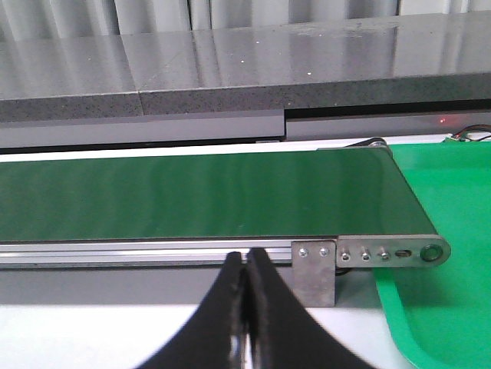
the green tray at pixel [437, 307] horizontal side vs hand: right
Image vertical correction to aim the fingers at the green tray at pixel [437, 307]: down
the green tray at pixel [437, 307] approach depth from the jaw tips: 15.3 centimeters
